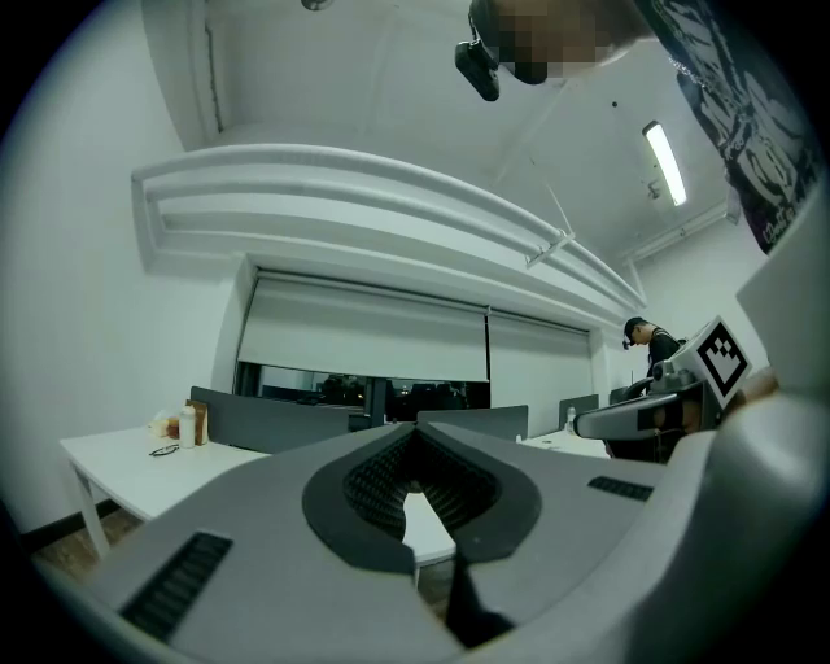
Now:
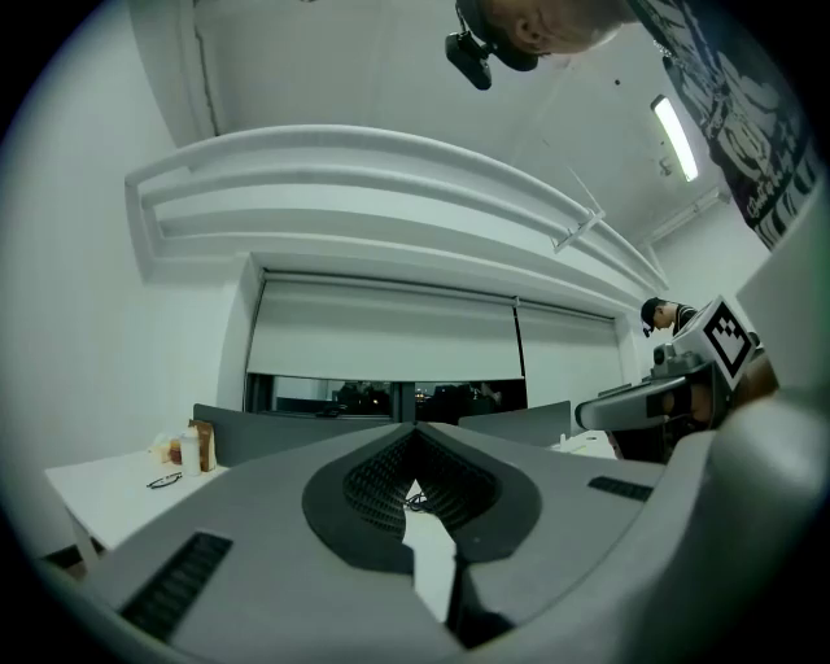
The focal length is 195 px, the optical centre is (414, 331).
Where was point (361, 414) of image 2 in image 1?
[338, 404]
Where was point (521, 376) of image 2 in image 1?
[487, 379]
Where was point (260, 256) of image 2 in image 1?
[254, 256]
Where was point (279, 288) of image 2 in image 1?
[271, 286]
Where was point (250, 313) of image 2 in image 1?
[243, 307]
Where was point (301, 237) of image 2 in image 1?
[293, 242]
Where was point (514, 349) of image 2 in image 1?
[482, 354]
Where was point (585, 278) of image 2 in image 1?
[559, 292]
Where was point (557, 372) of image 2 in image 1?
[523, 379]
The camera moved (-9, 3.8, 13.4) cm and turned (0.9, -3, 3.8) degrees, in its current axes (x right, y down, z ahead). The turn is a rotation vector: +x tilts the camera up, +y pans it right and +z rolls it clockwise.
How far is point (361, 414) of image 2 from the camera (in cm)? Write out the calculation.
Match in image 1: (338, 404)
Lens distortion: small
Without the rotation = (338, 404) rotated by (-0.9, 3, -3.8) degrees = (354, 411)
Shift in x = 354 - 361 = -7 px, too small to triangulate
Estimated depth ≈ 106.9 cm
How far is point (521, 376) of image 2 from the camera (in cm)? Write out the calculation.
Match in image 1: (487, 379)
Lens distortion: too large to triangulate
Estimated depth ≈ 125.2 cm
